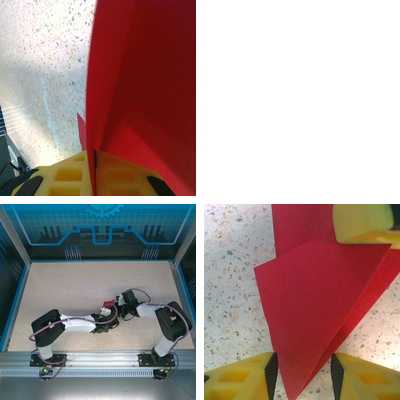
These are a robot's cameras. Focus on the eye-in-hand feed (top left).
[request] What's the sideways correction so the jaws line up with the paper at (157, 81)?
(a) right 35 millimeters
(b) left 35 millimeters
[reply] a
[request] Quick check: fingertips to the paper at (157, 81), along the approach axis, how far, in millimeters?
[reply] 16 millimeters
